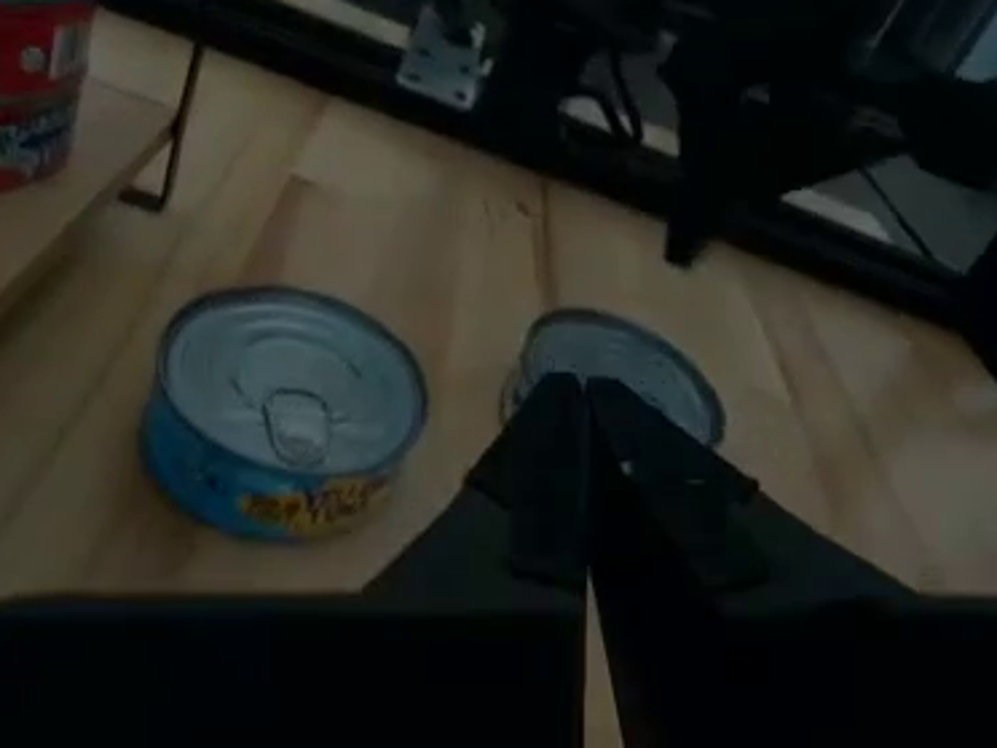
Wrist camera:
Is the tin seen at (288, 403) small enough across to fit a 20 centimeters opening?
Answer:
Yes.
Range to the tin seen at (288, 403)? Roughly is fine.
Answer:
27 centimeters.
